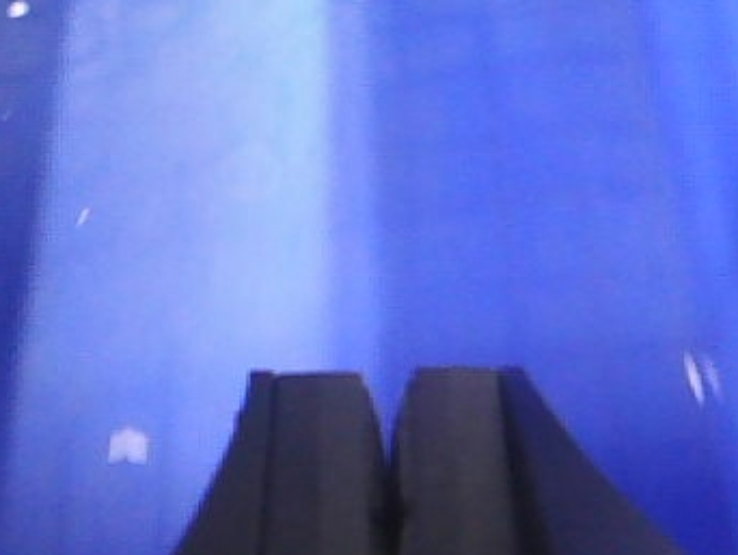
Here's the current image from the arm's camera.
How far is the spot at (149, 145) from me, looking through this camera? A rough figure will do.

43 cm

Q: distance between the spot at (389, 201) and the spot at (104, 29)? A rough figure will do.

16 cm

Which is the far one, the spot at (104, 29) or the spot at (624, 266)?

the spot at (104, 29)

